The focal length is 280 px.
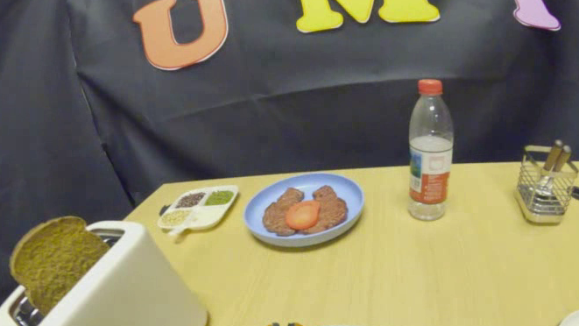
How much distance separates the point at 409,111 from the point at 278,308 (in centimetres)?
59.1

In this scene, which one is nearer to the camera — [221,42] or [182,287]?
[182,287]

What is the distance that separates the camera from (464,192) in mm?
447

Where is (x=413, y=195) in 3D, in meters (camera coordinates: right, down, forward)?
(0.190, 0.052, 0.399)

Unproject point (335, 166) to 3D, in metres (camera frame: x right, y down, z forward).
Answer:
(0.125, 0.011, 0.758)

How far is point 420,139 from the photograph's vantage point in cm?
35.4

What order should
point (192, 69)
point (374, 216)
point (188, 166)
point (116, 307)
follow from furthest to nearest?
point (188, 166) → point (192, 69) → point (374, 216) → point (116, 307)

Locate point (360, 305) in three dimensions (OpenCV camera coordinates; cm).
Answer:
(8.1, 18.1, 27.2)

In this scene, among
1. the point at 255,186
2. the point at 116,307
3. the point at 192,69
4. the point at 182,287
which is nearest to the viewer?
the point at 116,307

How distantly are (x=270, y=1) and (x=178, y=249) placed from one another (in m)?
0.706

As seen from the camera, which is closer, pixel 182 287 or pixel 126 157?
pixel 182 287

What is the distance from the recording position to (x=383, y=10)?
1.865 ft

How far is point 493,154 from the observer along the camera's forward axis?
2.049ft

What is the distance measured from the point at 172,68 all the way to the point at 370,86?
55.2 cm

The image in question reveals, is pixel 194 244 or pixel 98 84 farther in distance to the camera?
pixel 98 84

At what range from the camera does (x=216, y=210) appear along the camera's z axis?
53.5 cm

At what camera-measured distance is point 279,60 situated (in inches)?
27.09

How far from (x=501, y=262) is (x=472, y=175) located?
277 mm

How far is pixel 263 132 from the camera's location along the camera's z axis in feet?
2.520

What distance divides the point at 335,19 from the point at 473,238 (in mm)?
623

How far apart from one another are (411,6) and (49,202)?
3.908 feet

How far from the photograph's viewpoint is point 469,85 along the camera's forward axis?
0.575 metres

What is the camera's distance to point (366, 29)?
1.982 ft
